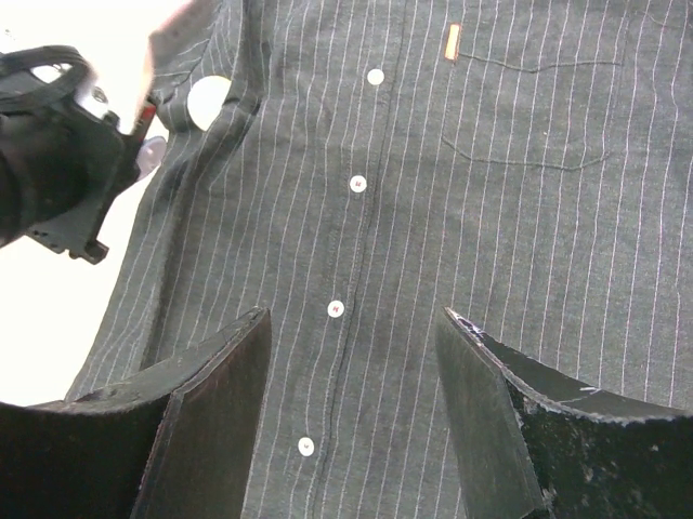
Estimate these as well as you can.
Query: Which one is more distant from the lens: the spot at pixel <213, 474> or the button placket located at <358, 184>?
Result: The button placket located at <358, 184>.
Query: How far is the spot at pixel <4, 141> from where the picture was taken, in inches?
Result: ~6.1 in.
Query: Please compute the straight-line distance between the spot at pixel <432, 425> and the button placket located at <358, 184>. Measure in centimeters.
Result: ~16.8 cm.
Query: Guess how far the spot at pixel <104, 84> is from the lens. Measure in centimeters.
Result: ~17.1 cm.
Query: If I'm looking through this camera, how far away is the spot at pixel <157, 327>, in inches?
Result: ~12.3 in.
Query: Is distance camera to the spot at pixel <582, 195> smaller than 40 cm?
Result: Yes.
